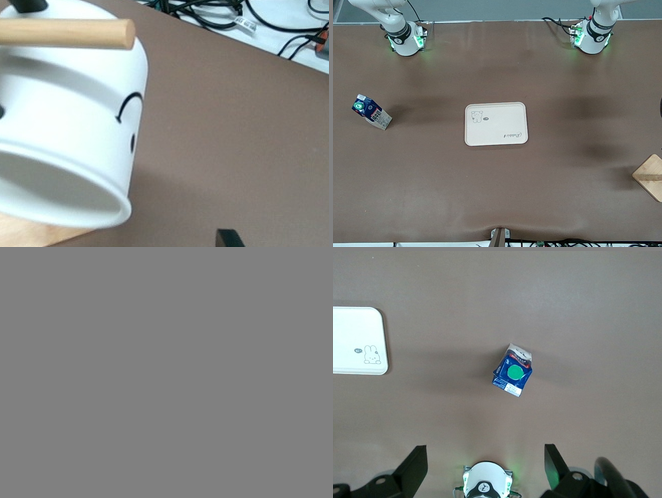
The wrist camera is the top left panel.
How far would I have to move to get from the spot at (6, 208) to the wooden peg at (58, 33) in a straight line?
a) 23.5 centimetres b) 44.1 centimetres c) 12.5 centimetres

c)

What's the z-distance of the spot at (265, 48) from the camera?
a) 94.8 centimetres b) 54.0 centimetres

b)

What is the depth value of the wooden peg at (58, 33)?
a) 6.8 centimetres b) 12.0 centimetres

b)

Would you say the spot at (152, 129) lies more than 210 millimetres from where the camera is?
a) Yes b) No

a)

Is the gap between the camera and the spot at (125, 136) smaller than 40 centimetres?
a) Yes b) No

a)

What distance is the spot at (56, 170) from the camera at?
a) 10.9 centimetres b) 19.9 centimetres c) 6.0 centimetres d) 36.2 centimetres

b)

